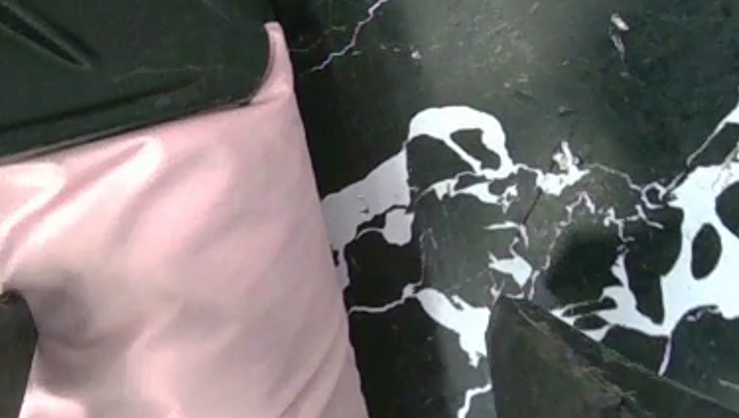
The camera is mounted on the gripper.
<question>From the camera's point of view, is point (154, 103) more than 10 inches away? Answer in JSON.</question>
<answer>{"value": false}</answer>
<question>From the camera's point of view, is point (186, 56) more than 11 inches away? Answer in JSON.</question>
<answer>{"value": false}</answer>
<question>From the camera's point of view, is point (136, 294) more than 9.6 inches away? Answer in JSON.</question>
<answer>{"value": false}</answer>
<question>From the camera's point of view, is point (207, 162) more than 4 inches away? Answer in JSON.</question>
<answer>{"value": true}</answer>
<question>From the camera's point of view, is point (473, 62) more than 3.9 inches away? Answer in JSON.</question>
<answer>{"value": true}</answer>
